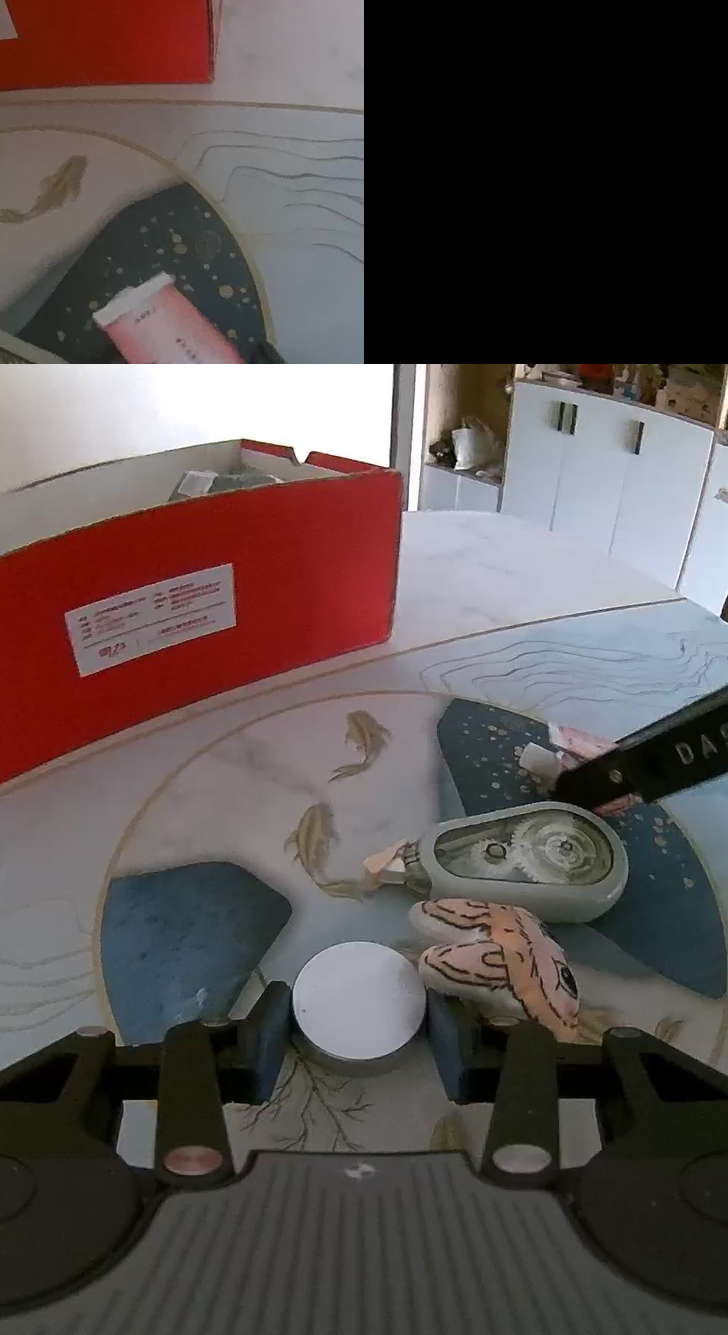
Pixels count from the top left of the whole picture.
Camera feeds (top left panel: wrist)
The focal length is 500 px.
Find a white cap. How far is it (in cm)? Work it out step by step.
Pixel: (135, 300)
Edge pixels: (94, 321), (168, 274)
Apparent span = √((168 - 94)² + (321 - 274)²) = 88 px
Actual span ≈ 2.6 cm
Depth = focal length × actual span / apparent span = 500 × 2.6 / 88 = 14.8 cm
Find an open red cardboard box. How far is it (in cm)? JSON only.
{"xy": [43, 3], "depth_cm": 21.1}
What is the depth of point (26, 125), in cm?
24.7
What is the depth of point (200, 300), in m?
0.18
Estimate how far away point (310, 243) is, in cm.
19.5
